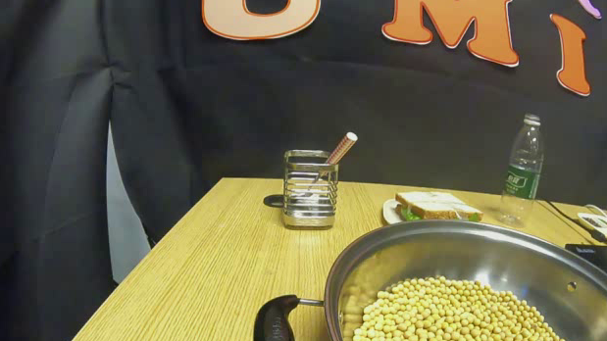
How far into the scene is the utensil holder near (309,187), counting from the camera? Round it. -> About 0.43 meters.
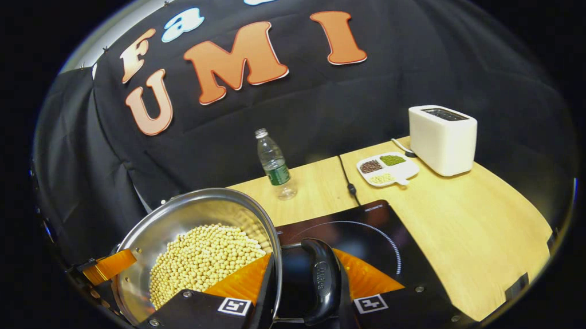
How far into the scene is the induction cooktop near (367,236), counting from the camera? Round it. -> About 0.26 meters.
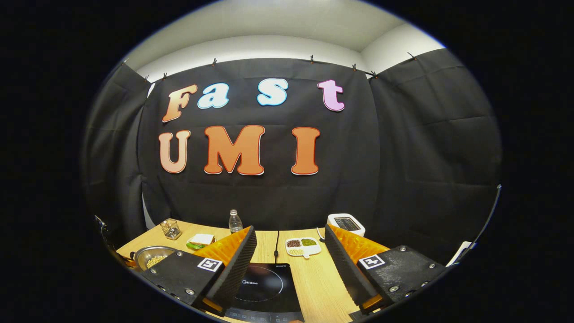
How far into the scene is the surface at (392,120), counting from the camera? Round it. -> About 0.77 meters.
